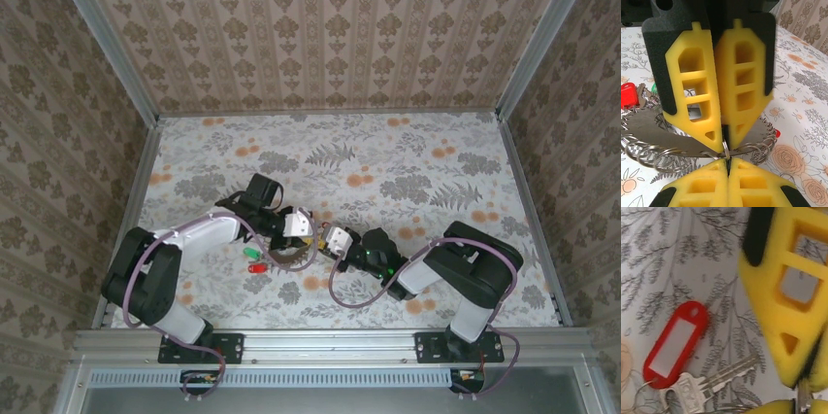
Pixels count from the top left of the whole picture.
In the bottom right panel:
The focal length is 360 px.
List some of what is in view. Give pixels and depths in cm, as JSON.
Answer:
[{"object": "red-tagged key", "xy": [675, 344], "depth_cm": 19.7}]

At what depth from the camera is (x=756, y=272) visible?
0.279 feet

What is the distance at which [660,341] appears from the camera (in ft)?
0.660

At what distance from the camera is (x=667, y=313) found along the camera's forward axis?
20.8cm

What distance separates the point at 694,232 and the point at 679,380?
85mm

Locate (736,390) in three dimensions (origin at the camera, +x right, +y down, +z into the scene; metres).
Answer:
(0.006, 0.039, 0.182)

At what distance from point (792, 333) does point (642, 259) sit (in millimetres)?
156

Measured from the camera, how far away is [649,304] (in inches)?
8.42

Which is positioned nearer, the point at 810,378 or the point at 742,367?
the point at 810,378

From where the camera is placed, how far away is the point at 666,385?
0.628 ft

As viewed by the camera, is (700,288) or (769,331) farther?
(700,288)

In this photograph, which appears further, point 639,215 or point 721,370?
point 639,215

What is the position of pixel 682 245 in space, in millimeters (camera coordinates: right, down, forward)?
(-24, -38, 219)

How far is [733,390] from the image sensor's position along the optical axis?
18.3 centimetres

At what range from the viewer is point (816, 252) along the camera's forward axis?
188 millimetres

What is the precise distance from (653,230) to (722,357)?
9.3 centimetres

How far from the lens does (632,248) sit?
0.754 feet

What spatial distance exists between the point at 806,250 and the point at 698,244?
6.4 centimetres
